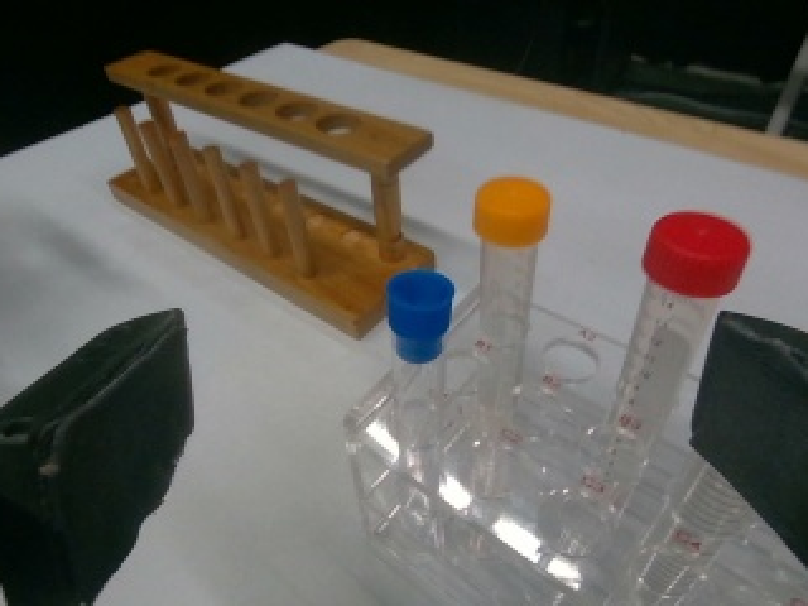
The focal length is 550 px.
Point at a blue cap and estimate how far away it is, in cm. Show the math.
Location: (417, 289)
Endpoints: (420, 271), (420, 362)
Apparent span = 362 - 271 = 91 px
Actual span ≈ 2.2 cm
Distance from the camera = focal length × actual span / apparent span = 550 × 2.2 / 91 = 13.3 cm
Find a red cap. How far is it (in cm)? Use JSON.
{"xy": [695, 253], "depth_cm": 11.9}
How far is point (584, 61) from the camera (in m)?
1.53
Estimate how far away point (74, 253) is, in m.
0.35
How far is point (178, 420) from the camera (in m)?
0.08
